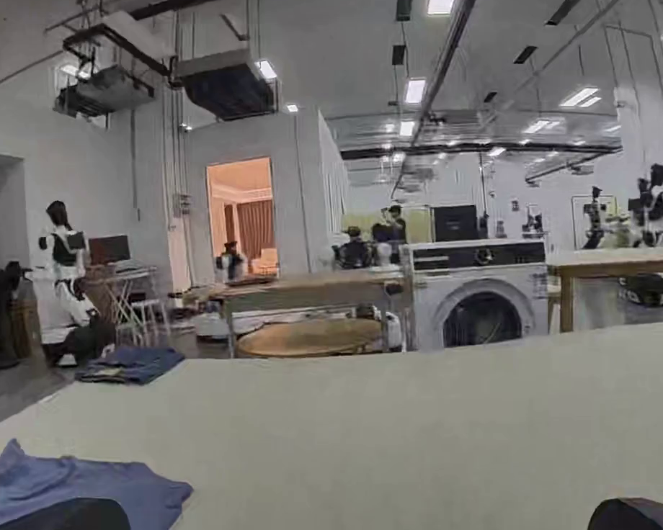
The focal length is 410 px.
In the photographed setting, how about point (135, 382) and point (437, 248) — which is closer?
point (135, 382)

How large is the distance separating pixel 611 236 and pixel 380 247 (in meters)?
4.96

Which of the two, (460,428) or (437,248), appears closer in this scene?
(460,428)

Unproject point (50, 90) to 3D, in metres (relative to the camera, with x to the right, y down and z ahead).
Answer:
(-4.078, -2.618, 4.789)

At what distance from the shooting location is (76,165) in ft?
16.33

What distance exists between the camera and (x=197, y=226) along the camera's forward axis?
21.875 feet

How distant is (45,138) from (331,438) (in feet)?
18.51

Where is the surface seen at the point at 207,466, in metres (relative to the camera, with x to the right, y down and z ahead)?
(-0.197, 0.308, 0.567)

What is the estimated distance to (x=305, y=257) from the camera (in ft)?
21.81

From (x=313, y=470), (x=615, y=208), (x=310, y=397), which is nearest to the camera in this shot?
(x=313, y=470)

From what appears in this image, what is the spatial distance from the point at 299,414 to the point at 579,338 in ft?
2.79

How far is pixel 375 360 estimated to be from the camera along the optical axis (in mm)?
1105

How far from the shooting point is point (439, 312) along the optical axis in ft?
5.33

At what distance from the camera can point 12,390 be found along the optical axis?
269.7cm

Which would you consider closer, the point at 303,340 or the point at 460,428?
the point at 460,428

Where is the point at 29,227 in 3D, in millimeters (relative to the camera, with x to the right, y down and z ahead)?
(-3605, -526, 4071)

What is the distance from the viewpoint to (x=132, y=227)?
19.654 ft

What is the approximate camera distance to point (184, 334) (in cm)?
448.4

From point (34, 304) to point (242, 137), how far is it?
4.11 meters

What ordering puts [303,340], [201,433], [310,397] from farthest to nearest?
[303,340]
[310,397]
[201,433]

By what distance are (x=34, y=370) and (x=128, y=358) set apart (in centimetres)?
322.9

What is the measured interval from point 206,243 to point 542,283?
5917 mm

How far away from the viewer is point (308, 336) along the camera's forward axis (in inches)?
80.11
